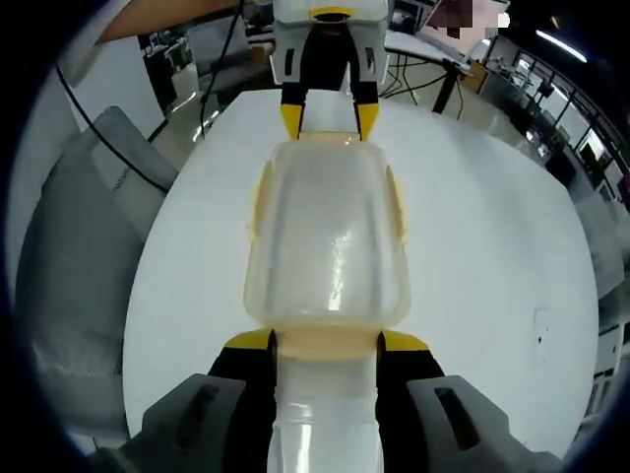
**Which is farther out, the spot at column 493, row 157 or the spot at column 354, row 353?**
It would be the spot at column 493, row 157.

**Please compute the straight-line distance between the spot at column 472, row 130 and the spot at column 493, row 157.**
That's roughly 96 mm.

**How far is the spot at column 300, row 367 from where the picture was taken?**
The depth is 163 mm.

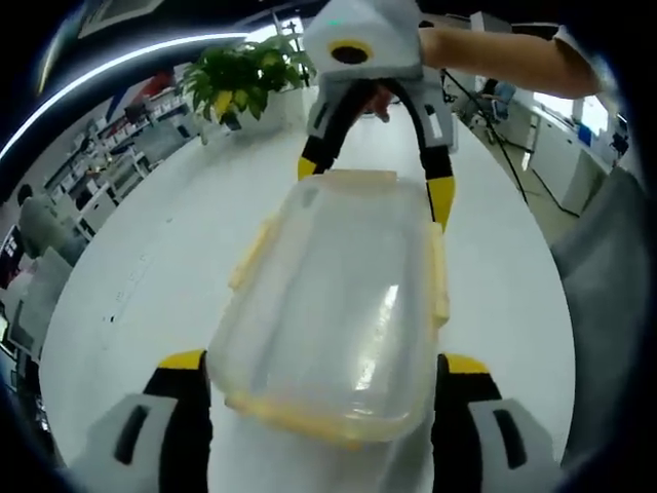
**Which is farther out, the table located at column 164, row 247 or the plant located at column 238, row 82?**
It would be the plant.

**Please compute the straight-line distance between the spot at column 472, row 304 and the plant located at column 238, row 82.**
That's roughly 586 mm.

**How far is the container located at column 338, row 308 from where the picture was taken?**
The depth is 101 mm.

